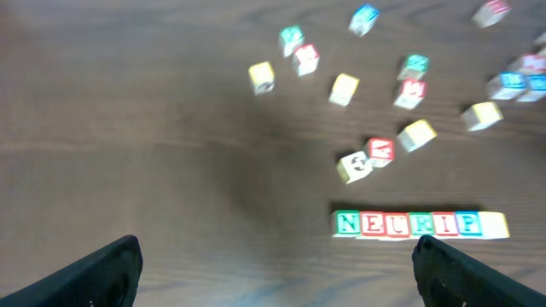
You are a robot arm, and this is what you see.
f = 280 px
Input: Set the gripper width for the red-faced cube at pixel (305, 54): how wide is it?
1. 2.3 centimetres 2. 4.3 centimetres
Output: 2. 4.3 centimetres
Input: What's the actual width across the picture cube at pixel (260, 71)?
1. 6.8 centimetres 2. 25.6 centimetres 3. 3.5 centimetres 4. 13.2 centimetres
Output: 3. 3.5 centimetres
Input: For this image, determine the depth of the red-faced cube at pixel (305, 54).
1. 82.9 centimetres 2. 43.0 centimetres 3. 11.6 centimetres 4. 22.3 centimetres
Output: 2. 43.0 centimetres
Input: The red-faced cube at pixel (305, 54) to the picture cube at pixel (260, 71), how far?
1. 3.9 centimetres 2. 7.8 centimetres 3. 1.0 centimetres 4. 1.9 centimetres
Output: 2. 7.8 centimetres
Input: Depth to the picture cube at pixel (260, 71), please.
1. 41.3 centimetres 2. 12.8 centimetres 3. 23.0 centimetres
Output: 1. 41.3 centimetres
